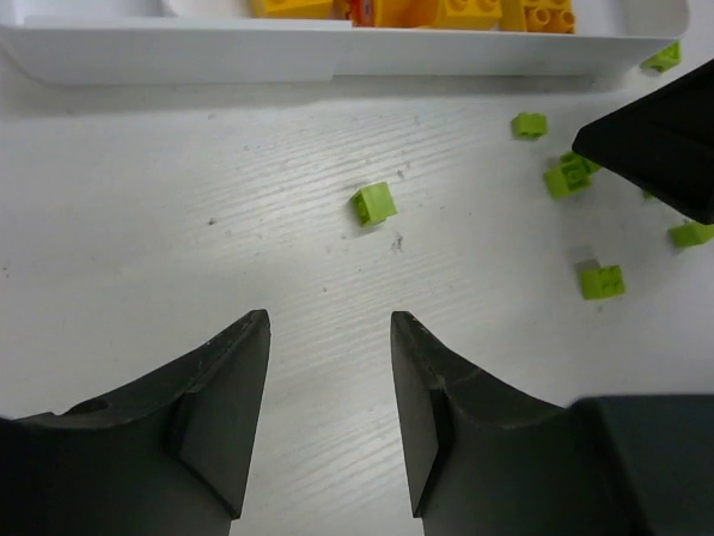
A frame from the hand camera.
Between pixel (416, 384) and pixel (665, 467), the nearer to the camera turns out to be pixel (665, 467).
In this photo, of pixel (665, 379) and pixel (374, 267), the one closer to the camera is pixel (374, 267).
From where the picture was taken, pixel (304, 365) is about 21cm away.
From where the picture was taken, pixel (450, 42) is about 21cm away.
